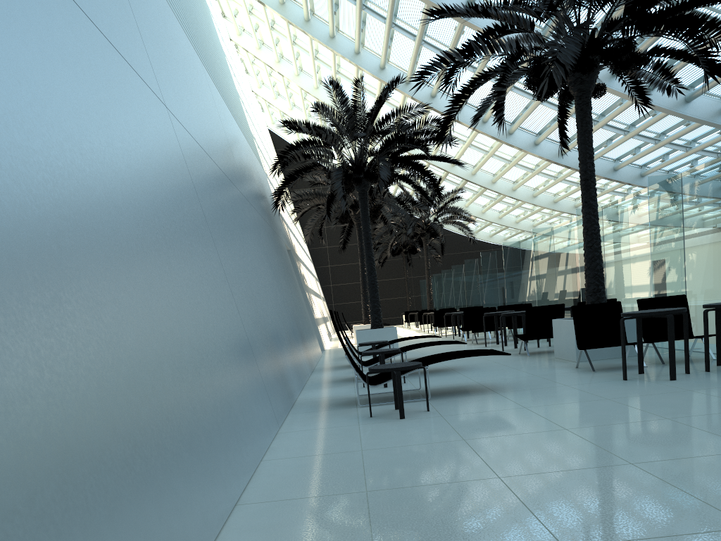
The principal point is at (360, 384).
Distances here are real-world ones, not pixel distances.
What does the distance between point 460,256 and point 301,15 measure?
70.9ft

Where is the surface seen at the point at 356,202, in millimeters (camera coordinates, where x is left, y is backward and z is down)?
(130, -20536, -6095)

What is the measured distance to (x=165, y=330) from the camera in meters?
3.51

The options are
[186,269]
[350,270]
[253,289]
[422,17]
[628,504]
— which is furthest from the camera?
[350,270]

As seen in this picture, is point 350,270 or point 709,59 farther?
point 350,270

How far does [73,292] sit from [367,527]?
175 centimetres

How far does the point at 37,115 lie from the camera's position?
106 inches

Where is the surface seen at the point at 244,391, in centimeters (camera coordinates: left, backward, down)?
(97, -512, 5)

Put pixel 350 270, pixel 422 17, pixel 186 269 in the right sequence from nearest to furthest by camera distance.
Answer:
pixel 186 269 < pixel 422 17 < pixel 350 270

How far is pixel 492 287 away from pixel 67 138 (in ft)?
61.0

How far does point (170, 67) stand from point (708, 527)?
698cm

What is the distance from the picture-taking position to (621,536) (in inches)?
106

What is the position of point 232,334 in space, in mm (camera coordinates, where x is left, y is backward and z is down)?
(1127, -5382, -443)

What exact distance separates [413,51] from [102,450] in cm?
1888

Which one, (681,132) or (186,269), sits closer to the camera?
(186,269)

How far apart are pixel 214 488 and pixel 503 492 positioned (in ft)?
5.34

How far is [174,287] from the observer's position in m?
4.00

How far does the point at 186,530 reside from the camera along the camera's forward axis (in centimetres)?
281

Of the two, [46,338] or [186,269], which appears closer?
[46,338]

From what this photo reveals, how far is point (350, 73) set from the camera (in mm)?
23371

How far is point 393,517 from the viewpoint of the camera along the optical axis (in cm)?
325

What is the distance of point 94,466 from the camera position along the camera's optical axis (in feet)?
7.07

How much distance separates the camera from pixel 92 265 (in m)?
2.74
